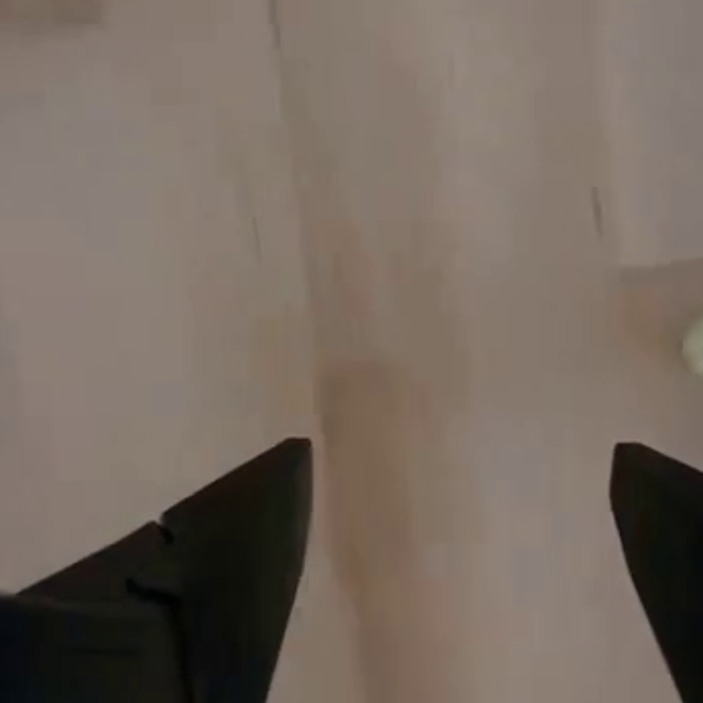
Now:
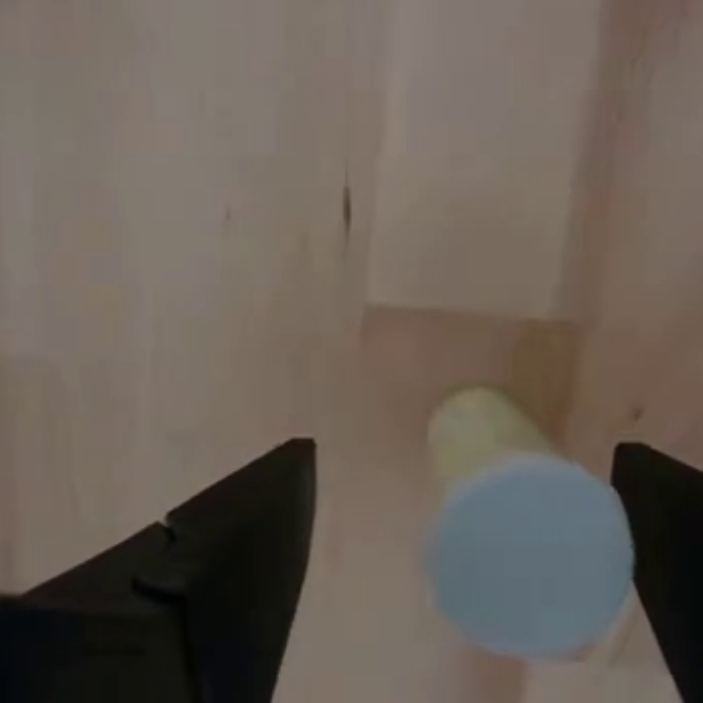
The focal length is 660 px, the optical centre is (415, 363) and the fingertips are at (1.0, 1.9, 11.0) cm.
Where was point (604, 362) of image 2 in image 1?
out of view
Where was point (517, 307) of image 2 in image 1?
out of view
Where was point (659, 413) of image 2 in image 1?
out of view
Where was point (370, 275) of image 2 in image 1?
[620, 249]
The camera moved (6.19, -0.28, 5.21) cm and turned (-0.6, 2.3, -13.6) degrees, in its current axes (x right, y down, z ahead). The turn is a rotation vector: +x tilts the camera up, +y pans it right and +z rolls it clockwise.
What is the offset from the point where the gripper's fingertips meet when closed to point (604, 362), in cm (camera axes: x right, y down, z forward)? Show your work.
Match in image 1: out of view, so can't triangulate
Depth ≈ 13.2 cm
Right of the camera = (x - centre x) × depth / focal length = (604 - 415) × 13.2 / 660 = 3.8 cm
Down from the camera = (y - centre y) × depth / focal length = (362 - 363) × 13.2 / 660 = 0.0 cm
Offset = (right, down, depth) - fingertips = (3.8, 0.0, 13.2) - (1.0, 1.9, 11.0) = (2.8, -1.9, 2.2) cm
Would closing now pinch that exact spot? no
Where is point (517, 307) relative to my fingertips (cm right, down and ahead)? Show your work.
Match in image 1: out of view, so can't triangulate
Depth ≈ 12.9 cm
Right of the camera = (x - centre x) × depth / focal length = (517 - 415) × 12.9 / 660 = 2.0 cm
Down from the camera = (y - centre y) × depth / focal length = (307 - 363) × 12.9 / 660 = -1.1 cm
Offset = (right, down, depth) - fingertips = (2.0, -1.1, 12.9) - (1.0, 1.9, 11.0) = (1.0, -3.0, 1.9) cm
Would closing now pinch that exact spot? no
